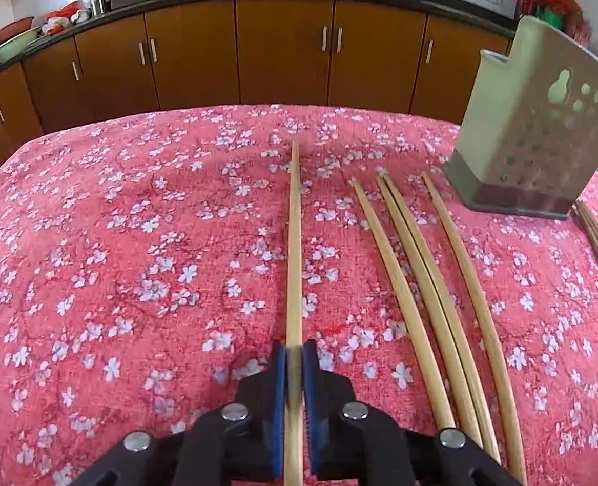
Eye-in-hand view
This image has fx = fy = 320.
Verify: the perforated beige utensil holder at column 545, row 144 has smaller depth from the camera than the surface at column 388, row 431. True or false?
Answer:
false
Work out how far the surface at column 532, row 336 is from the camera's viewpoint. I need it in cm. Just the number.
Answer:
13.0
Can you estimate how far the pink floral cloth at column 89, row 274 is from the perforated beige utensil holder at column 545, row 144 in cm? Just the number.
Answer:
29.4
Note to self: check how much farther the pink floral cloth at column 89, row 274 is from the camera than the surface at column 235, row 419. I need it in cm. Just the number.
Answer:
7.8
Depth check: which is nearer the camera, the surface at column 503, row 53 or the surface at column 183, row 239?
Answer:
surface at column 183, row 239
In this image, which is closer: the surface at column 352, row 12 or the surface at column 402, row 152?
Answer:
surface at column 402, row 152
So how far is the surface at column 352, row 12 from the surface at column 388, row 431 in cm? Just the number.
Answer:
132.9
